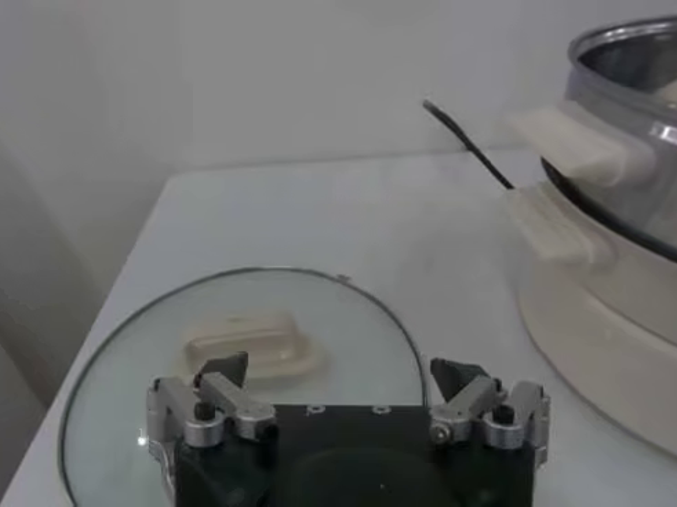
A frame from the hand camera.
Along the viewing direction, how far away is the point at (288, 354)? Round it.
13 in
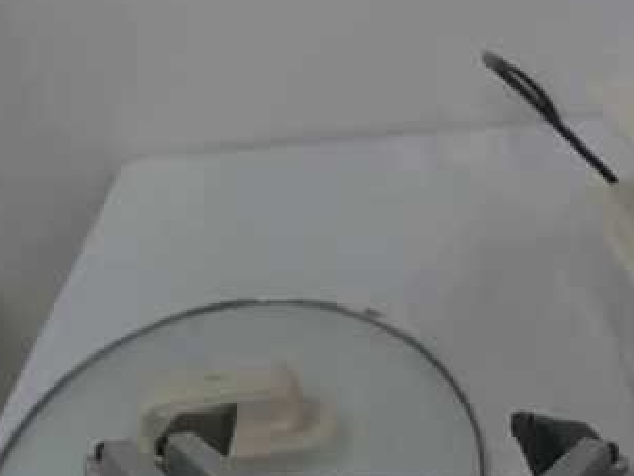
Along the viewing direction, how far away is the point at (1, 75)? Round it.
26 in
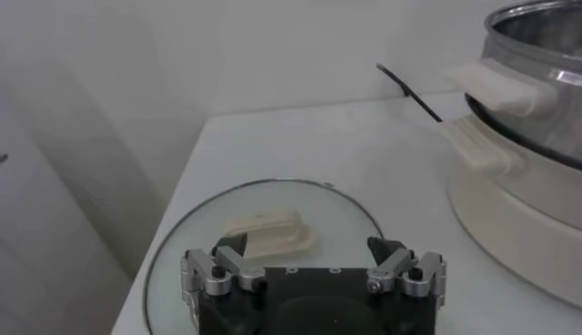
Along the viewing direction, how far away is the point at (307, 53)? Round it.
24 in
